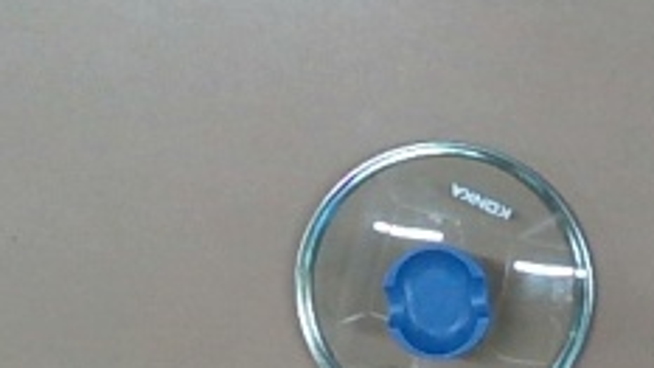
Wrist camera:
Question: What's the actual width across the blue knob?
[a] 6.9 in
[b] 3.8 in
[c] 2.1 in
Answer: c

Question: Camera distance of the blue knob?
[a] 40.6 in
[b] 23.0 in
Answer: b

